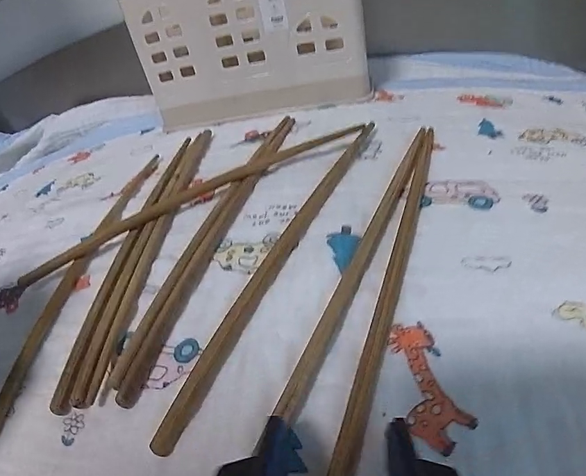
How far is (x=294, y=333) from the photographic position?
6.41 inches

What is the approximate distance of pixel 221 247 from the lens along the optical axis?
8.50 inches

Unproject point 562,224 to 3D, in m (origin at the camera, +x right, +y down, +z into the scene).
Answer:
(0.132, -0.012, 0.182)

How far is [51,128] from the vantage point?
0.438m

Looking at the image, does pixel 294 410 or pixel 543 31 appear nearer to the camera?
pixel 294 410

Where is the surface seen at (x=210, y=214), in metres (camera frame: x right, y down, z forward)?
(-0.046, -0.014, 0.236)

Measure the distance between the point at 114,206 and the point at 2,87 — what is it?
347 mm

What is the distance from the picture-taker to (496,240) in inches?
7.16

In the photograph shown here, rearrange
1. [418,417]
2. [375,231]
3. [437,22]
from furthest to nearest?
[437,22] → [375,231] → [418,417]

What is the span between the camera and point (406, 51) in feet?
1.332

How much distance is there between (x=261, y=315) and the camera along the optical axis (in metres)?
0.174

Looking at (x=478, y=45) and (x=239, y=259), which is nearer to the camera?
(x=239, y=259)

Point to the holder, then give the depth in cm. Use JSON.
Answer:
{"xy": [250, 52], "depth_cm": 31.9}

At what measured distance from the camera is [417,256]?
0.601 ft

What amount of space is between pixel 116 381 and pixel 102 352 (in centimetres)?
1.9

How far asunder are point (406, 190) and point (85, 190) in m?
0.253

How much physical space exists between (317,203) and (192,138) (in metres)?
0.172

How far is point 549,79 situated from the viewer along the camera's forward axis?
34.6 centimetres
